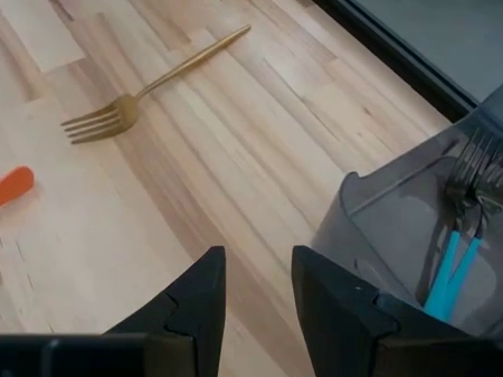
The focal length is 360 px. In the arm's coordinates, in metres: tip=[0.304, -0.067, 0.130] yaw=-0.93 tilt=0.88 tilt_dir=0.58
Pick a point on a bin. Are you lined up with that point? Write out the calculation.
Bin: at (366, 217)
Where the gripper would land, going straight down: (229, 335)
Gap right in the picture ≈ 0.106 m
Gap up in the picture ≈ 0.089 m
Picture right, in the arm's axes = (cos(yaw), sin(yaw)) = (cos(-0.93), sin(-0.93)) = (0.598, -0.802)
Picture up, in the arm's axes = (-sin(yaw), cos(yaw)) = (0.802, 0.598)
Move = gap right · picture right + gap up · picture up = 0.106 · (0.598, -0.802) + 0.089 · (0.802, 0.598) = (0.135, -0.032) m
Target = tip + move = (0.304, -0.067) + (0.135, -0.032) = (0.439, -0.099) m
Distance to move = √(0.135² + (-0.032)²) = 0.139 m
Lined up (within 0.02 m)? 0.139 ≥ 0.02, so no
